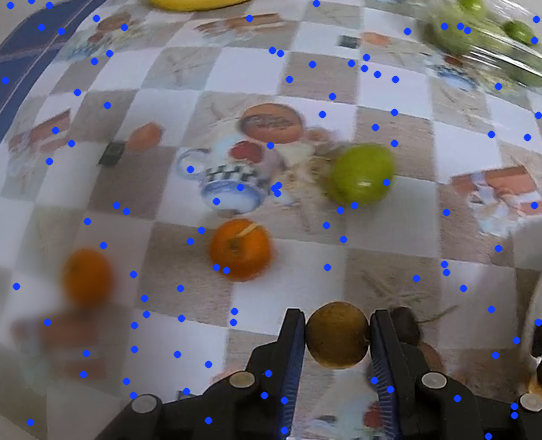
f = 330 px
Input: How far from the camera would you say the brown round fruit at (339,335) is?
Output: 4.3in
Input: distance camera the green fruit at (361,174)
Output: 7.6in
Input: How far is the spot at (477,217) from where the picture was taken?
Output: 8.3in
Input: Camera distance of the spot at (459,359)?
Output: 6.7in
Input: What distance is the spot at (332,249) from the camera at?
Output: 8.2in
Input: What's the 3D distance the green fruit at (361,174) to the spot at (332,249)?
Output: 2.0in
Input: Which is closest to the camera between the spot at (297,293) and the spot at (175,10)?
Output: the spot at (297,293)
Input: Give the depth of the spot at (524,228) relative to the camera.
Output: 8.0in
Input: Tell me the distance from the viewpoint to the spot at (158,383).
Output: 7.0in
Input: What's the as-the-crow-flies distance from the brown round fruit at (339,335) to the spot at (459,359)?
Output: 4.9in
